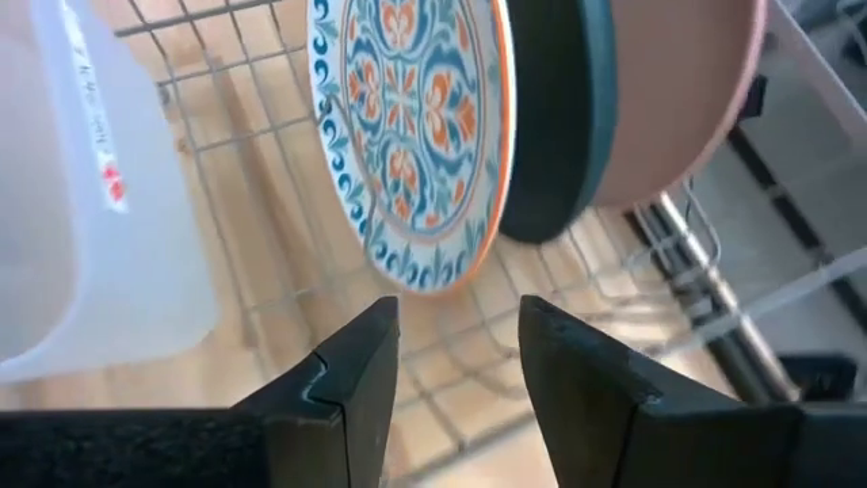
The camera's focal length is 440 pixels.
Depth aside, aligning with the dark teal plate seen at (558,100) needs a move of 3.5cm right and 4.7cm up.
